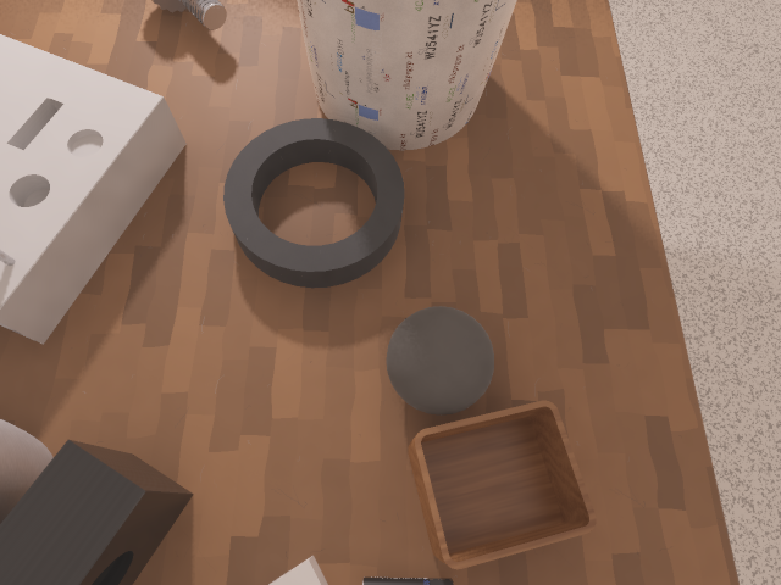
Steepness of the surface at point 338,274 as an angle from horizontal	89°
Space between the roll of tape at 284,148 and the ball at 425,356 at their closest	0.046 m
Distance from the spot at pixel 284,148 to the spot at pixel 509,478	0.236 m
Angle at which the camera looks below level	68°
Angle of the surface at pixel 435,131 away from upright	5°
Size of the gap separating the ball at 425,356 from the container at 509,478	0.005 m
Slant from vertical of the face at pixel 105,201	0°
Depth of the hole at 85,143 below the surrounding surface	0.005 m
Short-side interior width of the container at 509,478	0.056 m
